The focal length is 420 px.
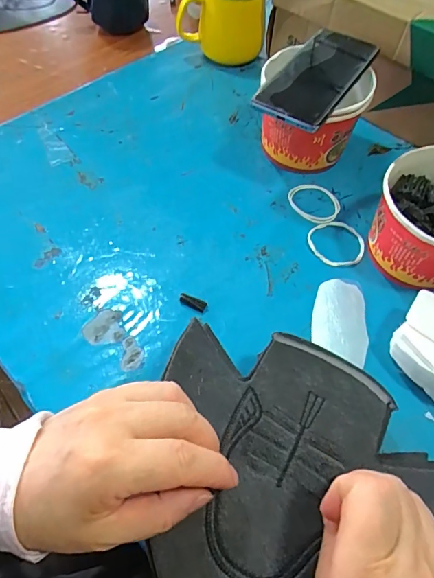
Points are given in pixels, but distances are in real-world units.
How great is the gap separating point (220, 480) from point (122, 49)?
2.116 ft

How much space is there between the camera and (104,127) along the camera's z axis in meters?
0.517

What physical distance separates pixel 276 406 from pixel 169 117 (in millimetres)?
405

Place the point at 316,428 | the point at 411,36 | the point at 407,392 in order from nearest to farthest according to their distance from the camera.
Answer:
the point at 316,428
the point at 407,392
the point at 411,36

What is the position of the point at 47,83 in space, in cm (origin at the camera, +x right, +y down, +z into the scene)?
(-24.1, -29.3, 59.6)

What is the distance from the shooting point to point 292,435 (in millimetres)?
273

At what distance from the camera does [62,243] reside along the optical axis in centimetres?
42.1

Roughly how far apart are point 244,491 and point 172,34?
0.665 m

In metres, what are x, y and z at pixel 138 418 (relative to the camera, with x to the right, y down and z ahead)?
(-0.040, 0.066, 0.215)

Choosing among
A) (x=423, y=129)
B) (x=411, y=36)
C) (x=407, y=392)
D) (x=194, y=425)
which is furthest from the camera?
(x=423, y=129)

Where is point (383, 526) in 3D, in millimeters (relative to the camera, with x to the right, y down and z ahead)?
(75, 107, 190)

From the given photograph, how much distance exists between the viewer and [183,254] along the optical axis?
1.380 ft

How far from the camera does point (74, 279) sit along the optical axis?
400 mm

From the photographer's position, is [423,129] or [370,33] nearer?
[370,33]

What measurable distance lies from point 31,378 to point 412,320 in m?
0.318

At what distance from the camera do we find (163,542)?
0.779ft

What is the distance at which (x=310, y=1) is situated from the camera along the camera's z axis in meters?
0.491

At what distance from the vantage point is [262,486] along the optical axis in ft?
0.838

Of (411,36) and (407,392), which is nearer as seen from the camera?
(407,392)

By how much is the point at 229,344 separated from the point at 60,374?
14.6 cm

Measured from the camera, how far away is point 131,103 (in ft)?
1.778

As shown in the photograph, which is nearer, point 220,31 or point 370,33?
point 370,33

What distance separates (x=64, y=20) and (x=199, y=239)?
49.3 cm
